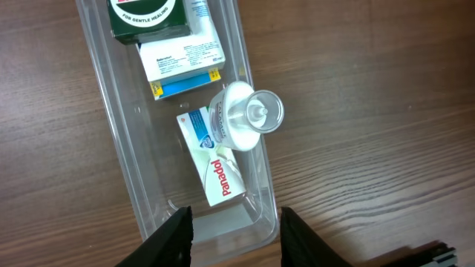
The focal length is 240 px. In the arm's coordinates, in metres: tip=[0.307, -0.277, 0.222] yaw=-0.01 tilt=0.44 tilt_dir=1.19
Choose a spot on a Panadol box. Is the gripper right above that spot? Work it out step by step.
Panadol box: pixel (216, 167)
Going straight down, the gripper lands at: (209, 153)
Gap right in the image ≈ 0.009 m
Gap up in the image ≈ -0.017 m
Image right, in the arm's axes = (cos(yaw), sin(yaw)) = (cos(-0.01), sin(-0.01)) = (1.000, -0.010)
Image up, in the arm's axes = (-sin(yaw), cos(yaw)) = (0.010, 1.000)
Move = gap right × image right + gap up × image up = 0.009 × (1.000, -0.010) + (-0.017) × (0.010, 1.000) = (0.009, -0.017) m
Target = tip + move = (0.307, -0.277) + (0.009, -0.017) = (0.316, -0.294) m
Distance to move = √(0.009² + (-0.017)²) = 0.019 m
Lined up (within 0.02 m)? 0.019 < 0.02, so yes
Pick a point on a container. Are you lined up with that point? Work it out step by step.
Container: pixel (112, 126)
Going straight down, the gripper lands at: (209, 153)
Gap right in the image ≈ -0.087 m
Gap up in the image ≈ 0.033 m
Image right, in the arm's axes = (cos(yaw), sin(yaw)) = (cos(-0.01), sin(-0.01)) = (1.000, -0.010)
Image up, in the arm's axes = (-sin(yaw), cos(yaw)) = (0.010, 1.000)
Move = gap right × image right + gap up × image up = -0.087 × (1.000, -0.010) + 0.033 × (0.010, 1.000) = (-0.087, 0.034) m
Target = tip + move = (0.307, -0.277) + (-0.087, 0.034) = (0.220, -0.243) m
Distance to move = √((-0.087)² + 0.034²) = 0.093 m
Lined up (within 0.02 m)? 0.093 ≥ 0.02, so no
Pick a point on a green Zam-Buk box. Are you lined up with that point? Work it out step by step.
Green Zam-Buk box: pixel (145, 15)
Going straight down, the gripper lands at: (209, 153)
Gap right in the image ≈ -0.059 m
Gap up in the image ≈ 0.128 m
Image right, in the arm's axes = (cos(yaw), sin(yaw)) = (cos(-0.01), sin(-0.01)) = (1.000, -0.010)
Image up, in the arm's axes = (-sin(yaw), cos(yaw)) = (0.010, 1.000)
Move = gap right × image right + gap up × image up = -0.059 × (1.000, -0.010) + 0.128 × (0.010, 1.000) = (-0.058, 0.129) m
Target = tip + move = (0.307, -0.277) + (-0.058, 0.129) = (0.249, -0.148) m
Distance to move = √((-0.058)² + 0.129²) = 0.141 m
Lined up (within 0.02 m)? 0.141 ≥ 0.02, so no
